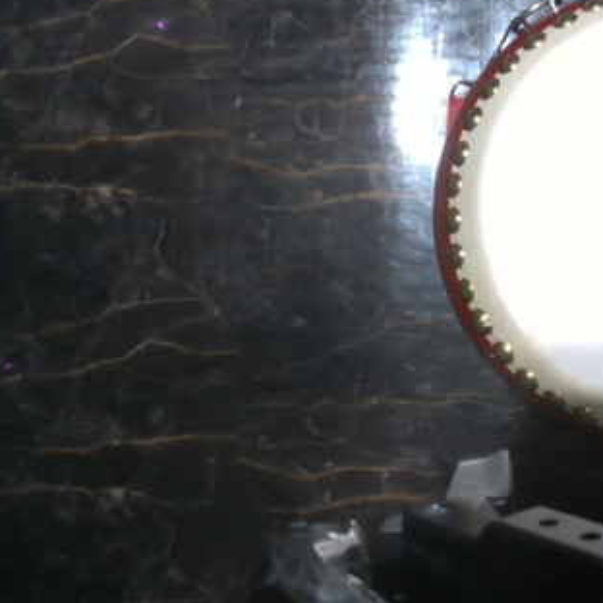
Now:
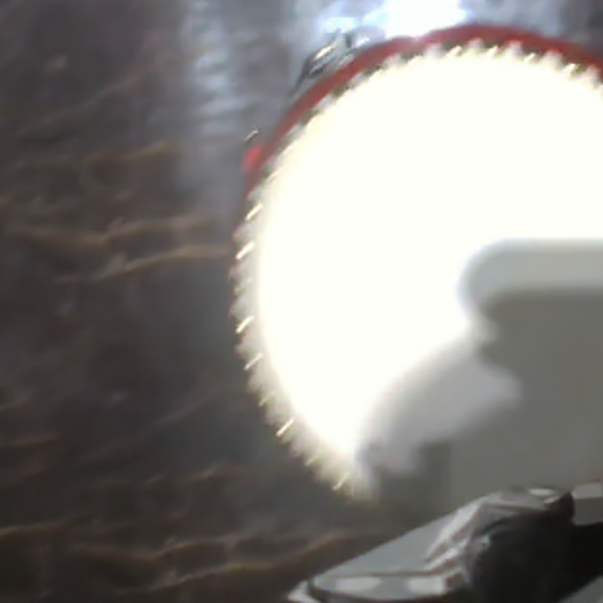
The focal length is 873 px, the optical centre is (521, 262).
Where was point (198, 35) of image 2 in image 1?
[411, 3]
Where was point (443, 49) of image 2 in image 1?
out of view
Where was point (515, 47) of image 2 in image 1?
out of view
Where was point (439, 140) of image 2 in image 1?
out of view
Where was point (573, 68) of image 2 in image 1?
out of view
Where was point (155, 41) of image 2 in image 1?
[374, 5]
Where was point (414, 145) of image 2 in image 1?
out of view
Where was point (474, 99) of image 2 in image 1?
out of view
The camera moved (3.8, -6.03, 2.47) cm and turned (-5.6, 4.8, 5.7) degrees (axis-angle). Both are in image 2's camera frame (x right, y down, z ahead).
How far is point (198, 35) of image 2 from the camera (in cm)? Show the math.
Same point in image 1: (411, 3)
Lens distortion: small
Corrected for the turn = (411, 3) rotated by (5.6, -4.8, -5.7) degrees = (300, -81)
Shift in y = -81 − 35 = -116 px
Pixels from centre = -81 − 262 = -343 px
Depth = (focal length × move down − pixels from centre × move ahead) / shift = (873 × (-6.03) − (-343) × 2.47) / (-116) = (-5264.19 − (-847.21)) / (-116) = -4416.98 / (-116) = 38.1 cm
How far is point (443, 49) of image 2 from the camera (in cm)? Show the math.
Same point in image 1: out of view, so can't triangulate
Estimated depth ≈ 28.5 cm
